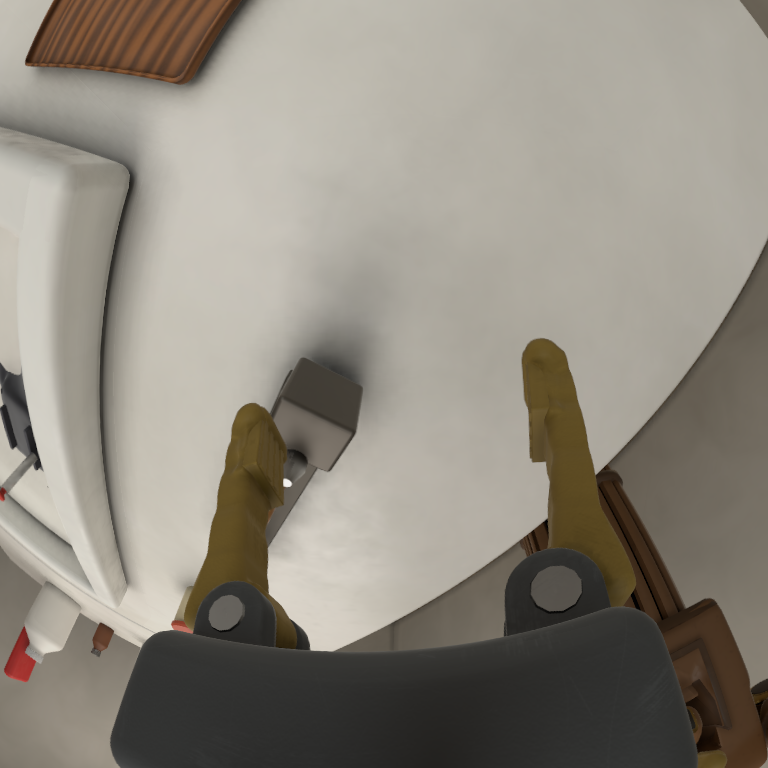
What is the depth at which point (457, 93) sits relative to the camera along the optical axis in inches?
5.57

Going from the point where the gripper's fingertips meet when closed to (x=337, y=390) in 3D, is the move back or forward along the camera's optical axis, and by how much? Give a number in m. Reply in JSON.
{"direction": "forward", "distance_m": 0.058}

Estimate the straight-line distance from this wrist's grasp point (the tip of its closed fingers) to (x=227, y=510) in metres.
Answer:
0.075

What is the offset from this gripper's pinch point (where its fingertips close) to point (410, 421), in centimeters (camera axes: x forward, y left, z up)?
(11.6, -1.5, -2.1)

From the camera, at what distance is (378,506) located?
30.0 centimetres

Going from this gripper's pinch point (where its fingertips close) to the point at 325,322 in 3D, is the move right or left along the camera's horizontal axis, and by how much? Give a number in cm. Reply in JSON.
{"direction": "left", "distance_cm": 4.2}

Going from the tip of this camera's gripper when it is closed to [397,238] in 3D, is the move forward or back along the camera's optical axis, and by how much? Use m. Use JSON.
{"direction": "forward", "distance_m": 0.052}

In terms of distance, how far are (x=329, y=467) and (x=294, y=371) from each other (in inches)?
2.23

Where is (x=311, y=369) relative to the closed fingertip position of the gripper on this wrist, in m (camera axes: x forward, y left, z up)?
(0.061, 0.046, 0.015)

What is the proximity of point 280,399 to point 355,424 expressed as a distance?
0.134ft

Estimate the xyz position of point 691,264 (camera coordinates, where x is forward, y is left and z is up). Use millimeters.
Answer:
(176, -232, 90)

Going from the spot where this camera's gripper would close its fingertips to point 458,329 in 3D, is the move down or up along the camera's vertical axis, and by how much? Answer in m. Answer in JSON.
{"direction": "up", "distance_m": 0.042}

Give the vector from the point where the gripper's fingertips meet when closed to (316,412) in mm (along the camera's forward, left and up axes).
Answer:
(33, 38, -7)

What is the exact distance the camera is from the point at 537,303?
203 mm

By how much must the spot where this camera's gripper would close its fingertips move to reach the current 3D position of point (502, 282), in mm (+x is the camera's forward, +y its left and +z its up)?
(62, -69, 69)

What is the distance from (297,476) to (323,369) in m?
0.066

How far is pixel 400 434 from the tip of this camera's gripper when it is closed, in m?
0.126

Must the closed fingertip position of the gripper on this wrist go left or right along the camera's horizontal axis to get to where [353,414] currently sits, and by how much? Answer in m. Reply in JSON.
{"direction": "left", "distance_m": 0.021}

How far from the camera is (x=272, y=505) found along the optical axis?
11.3cm

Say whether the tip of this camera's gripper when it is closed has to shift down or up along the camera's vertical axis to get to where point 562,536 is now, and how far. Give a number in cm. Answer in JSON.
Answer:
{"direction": "down", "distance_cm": 2.3}
